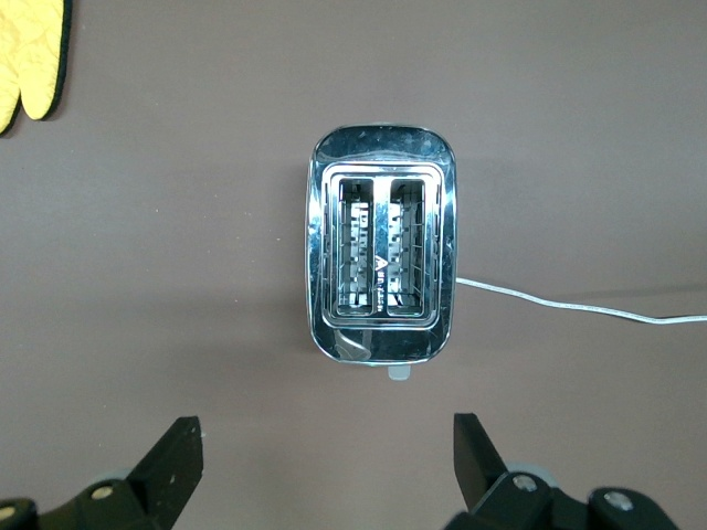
How far is pixel x=365, y=479 from the toaster near x=381, y=260? (Unit: cm) Answer: 39.3
How far is pixel x=116, y=485 from pixel x=626, y=431? (Unit: cm) Answer: 72.6
How far is pixel x=347, y=178 from pixel x=32, y=110? (Unit: cm) Answer: 50.1
How far is pixel x=463, y=34 from pixel x=114, y=313? (Unit: cm) Answer: 64.3
Distance of pixel x=114, y=313 from the lens? (Unit: cm) Answer: 63.2
distance camera the toaster near x=381, y=260
(Unit: cm) Answer: 43.6
What distance separates pixel x=347, y=178 from the camera? (Unit: cm) Answer: 43.0
